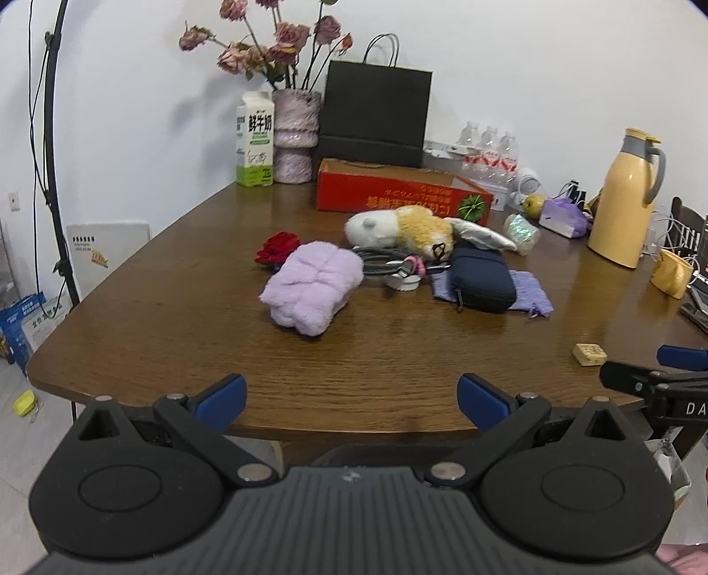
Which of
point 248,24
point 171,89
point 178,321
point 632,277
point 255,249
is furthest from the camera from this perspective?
point 171,89

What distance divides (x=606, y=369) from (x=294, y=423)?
0.662 ft

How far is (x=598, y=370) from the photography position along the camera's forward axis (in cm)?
23.9

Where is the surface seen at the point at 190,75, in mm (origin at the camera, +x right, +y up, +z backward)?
(-459, 624, -702)

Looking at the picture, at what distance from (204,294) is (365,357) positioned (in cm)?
16.5

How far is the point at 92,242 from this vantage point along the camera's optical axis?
0.915 metres

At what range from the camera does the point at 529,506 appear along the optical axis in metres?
0.044

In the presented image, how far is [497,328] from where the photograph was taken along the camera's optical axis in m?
0.289

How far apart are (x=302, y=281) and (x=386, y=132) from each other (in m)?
0.615

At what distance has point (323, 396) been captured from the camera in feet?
0.663

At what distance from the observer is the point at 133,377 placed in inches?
7.43

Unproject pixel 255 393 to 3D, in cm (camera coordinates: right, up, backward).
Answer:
(-6.2, -6.3, -19.7)

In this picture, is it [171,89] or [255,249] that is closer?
[255,249]

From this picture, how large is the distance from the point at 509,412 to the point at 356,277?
0.184 m

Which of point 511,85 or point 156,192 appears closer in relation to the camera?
point 511,85

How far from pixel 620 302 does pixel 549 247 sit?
0.690ft

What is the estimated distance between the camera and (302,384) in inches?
8.25

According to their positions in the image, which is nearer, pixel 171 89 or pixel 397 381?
pixel 397 381

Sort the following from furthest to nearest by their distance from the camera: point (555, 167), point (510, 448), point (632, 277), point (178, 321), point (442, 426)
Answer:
point (555, 167)
point (632, 277)
point (178, 321)
point (442, 426)
point (510, 448)

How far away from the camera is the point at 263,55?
60.1 cm

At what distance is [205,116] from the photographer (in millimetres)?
768

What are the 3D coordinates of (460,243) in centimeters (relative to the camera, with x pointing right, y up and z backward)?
(13.8, 6.6, -40.0)

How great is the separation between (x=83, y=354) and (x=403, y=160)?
0.744 metres
